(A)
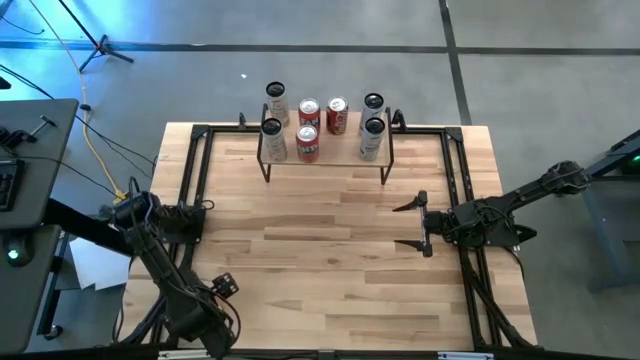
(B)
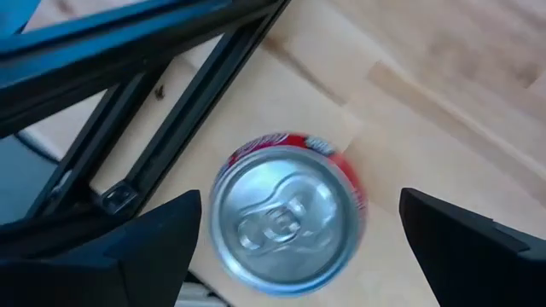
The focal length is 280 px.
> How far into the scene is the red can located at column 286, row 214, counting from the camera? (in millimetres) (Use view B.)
99 mm
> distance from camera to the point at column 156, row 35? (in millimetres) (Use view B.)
130 mm
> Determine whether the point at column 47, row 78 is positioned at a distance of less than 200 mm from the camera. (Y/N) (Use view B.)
Y
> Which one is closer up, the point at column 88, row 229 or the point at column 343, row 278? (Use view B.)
the point at column 88, row 229
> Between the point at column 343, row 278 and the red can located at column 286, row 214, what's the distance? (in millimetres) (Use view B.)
151 mm
